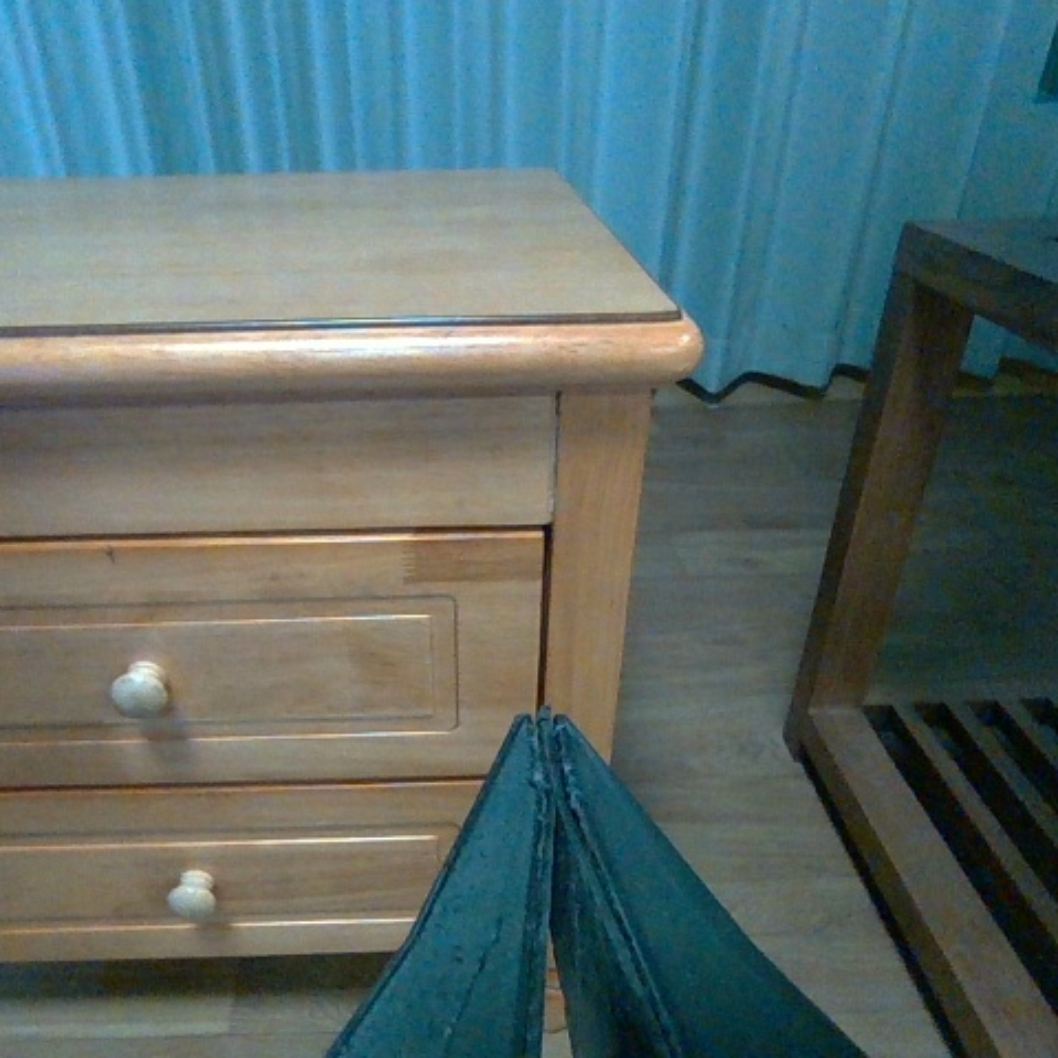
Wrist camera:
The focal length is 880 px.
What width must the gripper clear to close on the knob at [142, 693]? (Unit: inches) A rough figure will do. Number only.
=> 1
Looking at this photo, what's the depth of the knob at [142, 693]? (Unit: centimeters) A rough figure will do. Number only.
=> 39
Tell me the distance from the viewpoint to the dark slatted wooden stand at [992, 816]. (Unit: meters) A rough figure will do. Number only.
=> 0.69
